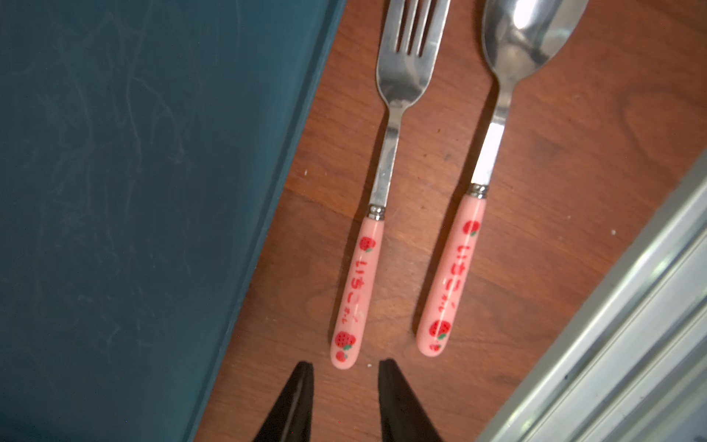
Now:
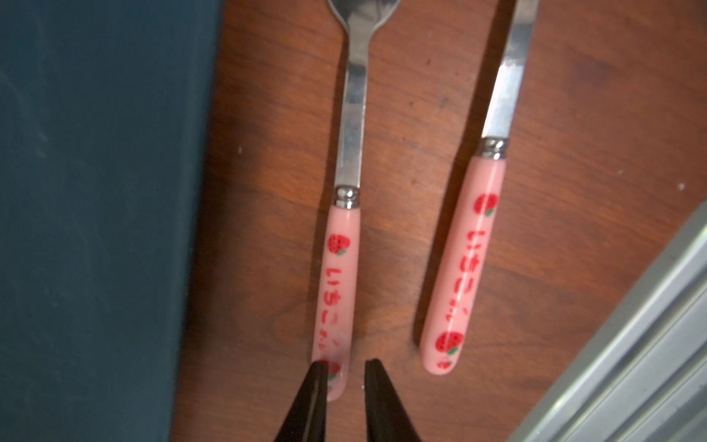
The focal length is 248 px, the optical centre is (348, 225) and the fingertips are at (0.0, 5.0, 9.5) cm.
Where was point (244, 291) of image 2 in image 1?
[289, 274]
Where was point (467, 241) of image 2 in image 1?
[457, 252]
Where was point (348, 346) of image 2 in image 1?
[363, 324]
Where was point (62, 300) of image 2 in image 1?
[160, 263]
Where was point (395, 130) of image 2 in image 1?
[413, 171]
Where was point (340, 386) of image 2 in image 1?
[354, 356]
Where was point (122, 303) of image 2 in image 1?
[201, 271]
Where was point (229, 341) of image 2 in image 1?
[271, 313]
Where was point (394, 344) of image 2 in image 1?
[396, 331]
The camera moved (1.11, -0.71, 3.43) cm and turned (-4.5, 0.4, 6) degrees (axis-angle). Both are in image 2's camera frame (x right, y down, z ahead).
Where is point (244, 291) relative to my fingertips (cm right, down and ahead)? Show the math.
In image 1: (289, 274)
Lens distortion: small
With the camera's turn undone = (289, 274) rotated by (4.5, -0.4, -6) degrees = (292, 260)
Shift in x = 292 − 244 = 48 px
Pixels from centre = 292 − 348 = -56 px
Depth = (focal length × move right − pixels from centre × move ahead) / shift = (248 × 1.11 − (-56) × 3.43) / 48 = (275.28 − (-192.08)) / 48 = 467.36 / 48 = 9.7 cm
Right of the camera ≈ -4.1 cm
Down from the camera ≈ 2.4 cm
Offset = (right, down, depth) − fingertips = (-4.1, 2.4, 9.7) − (0.0, 5.0, 9.5) = (-4.1, -2.6, 0.2) cm
Is that point where the fingertips would close? no
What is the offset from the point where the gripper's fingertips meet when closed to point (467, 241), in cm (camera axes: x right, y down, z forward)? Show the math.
In image 1: (457, 252)
Lens distortion: small
With the camera's turn undone = (457, 252) rotated by (4.5, -0.4, -6) degrees = (456, 221)
Shift in y = 221 − 241 = -20 px
Pixels from centre = 221 − 225 = -4 px
Depth = (focal length × move down − pixels from centre × move ahead) / shift = (248 × (-0.71) − (-4) × 3.43) / (-20) = (-176.08 − (-13.72)) / (-20) = -162.36 / (-20) = 8.1 cm
Right of the camera = (x − centre x) × depth / focal length = (467 − 348) × 8.1 / 248 = 3.9 cm
Down from the camera = (y − centre y) × depth / focal length = (241 − 225) × 8.1 / 248 = 0.5 cm
Offset = (right, down, depth) − fingertips = (3.9, 0.5, 8.1) − (0.0, 5.0, 9.5) = (3.9, -4.5, -1.4) cm
Is that point where the fingertips would close? no
